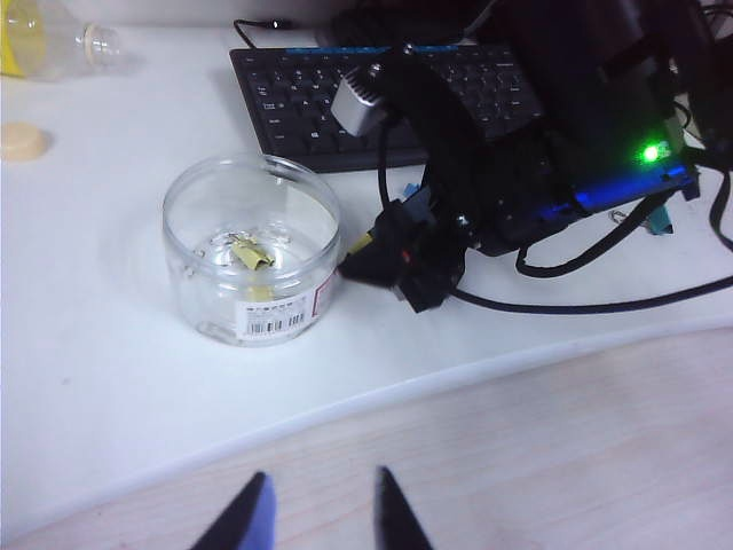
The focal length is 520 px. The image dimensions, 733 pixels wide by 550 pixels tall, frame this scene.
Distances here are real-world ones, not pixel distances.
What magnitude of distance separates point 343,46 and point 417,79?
30.6 centimetres

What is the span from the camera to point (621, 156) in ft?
0.714

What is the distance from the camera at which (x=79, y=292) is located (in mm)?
315

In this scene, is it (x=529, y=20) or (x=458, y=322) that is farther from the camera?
(x=458, y=322)

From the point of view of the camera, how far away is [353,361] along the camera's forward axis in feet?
1.040

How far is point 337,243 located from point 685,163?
0.171 m

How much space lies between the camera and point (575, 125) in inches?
8.61

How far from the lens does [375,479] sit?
332 mm

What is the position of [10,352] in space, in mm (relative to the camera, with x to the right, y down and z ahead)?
(-199, 41, 284)

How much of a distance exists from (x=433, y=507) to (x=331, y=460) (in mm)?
70

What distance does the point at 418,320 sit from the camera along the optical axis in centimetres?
34.5

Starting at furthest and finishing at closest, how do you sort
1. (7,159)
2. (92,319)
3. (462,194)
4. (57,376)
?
(7,159), (92,319), (57,376), (462,194)

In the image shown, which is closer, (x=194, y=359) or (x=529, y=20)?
(x=529, y=20)

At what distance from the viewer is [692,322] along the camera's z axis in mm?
394

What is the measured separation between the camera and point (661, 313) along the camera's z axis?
0.388 meters

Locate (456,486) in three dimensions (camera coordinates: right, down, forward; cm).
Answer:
(5.2, 13.6, 33.8)

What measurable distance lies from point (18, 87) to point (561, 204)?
44.2 cm

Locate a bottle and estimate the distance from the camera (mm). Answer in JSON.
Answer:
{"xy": [33, 41], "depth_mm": 415}
